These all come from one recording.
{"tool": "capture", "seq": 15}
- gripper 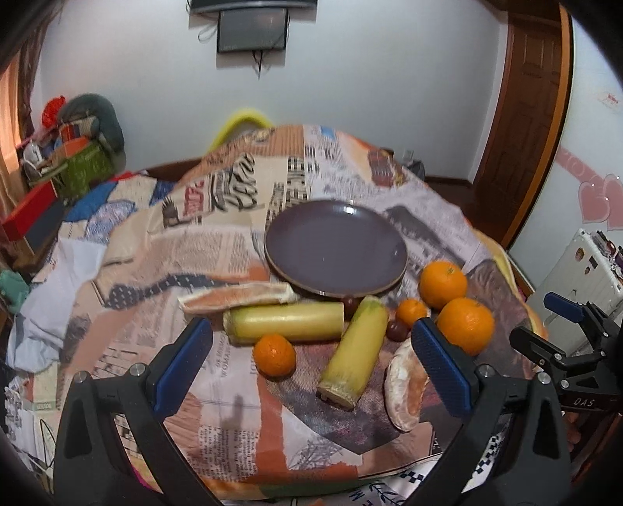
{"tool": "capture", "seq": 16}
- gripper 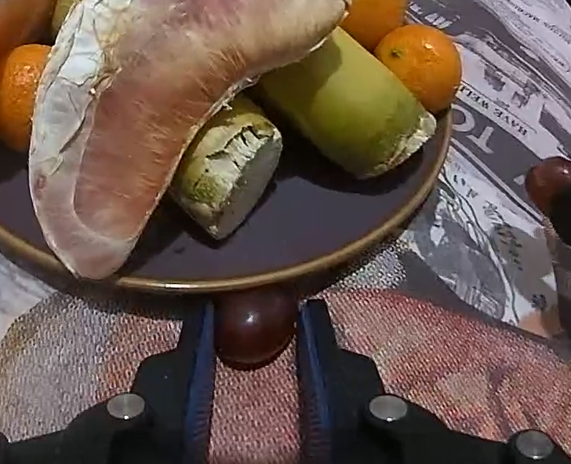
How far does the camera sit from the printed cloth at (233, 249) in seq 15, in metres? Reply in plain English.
Relative to the camera, the printed cloth at (233, 249) in seq 15 sits at a depth of 0.307 m.
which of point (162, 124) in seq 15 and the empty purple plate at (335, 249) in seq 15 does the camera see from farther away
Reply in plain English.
Between point (162, 124) in seq 15 and the empty purple plate at (335, 249) in seq 15, the object deeper in the scene is point (162, 124) in seq 15.
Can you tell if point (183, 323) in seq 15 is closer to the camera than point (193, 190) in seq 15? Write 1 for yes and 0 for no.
1
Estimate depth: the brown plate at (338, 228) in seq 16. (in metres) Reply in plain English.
The distance from the camera to the brown plate at (338, 228) in seq 16 comes out to 0.139 m.
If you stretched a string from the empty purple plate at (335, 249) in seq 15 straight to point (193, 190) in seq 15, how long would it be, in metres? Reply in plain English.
As the crow flies, the empty purple plate at (335, 249) in seq 15 to point (193, 190) in seq 15 is 0.300 m.
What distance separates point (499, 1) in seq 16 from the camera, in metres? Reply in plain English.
Looking through the camera, point (499, 1) in seq 16 is about 0.275 m away.
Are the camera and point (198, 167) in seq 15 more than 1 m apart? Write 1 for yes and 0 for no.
0
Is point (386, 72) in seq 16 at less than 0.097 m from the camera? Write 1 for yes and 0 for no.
0
